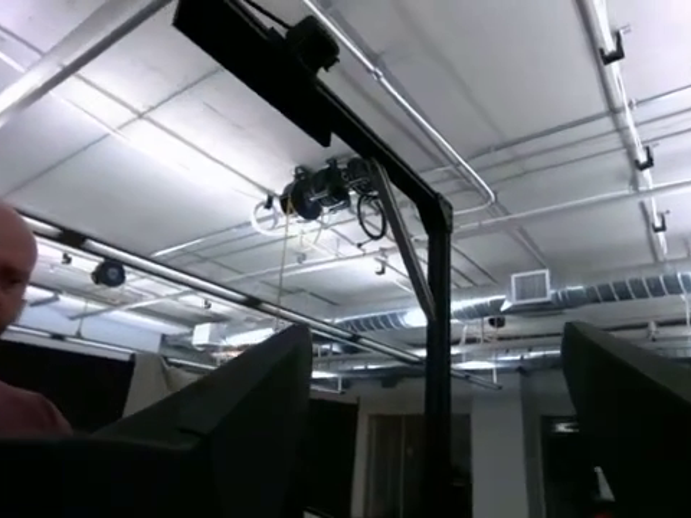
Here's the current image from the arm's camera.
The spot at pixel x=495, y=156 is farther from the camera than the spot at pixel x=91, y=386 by two feet.
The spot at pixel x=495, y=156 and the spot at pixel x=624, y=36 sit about three feet from each other.
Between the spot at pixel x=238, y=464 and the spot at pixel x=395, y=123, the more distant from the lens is the spot at pixel x=395, y=123.
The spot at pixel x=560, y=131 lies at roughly eight feet from the camera.
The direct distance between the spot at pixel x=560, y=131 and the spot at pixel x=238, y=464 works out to nine feet.
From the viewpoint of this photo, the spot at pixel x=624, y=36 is six feet away.
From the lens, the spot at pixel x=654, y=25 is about six feet away.
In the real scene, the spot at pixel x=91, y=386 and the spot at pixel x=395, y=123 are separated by six feet, point to point.
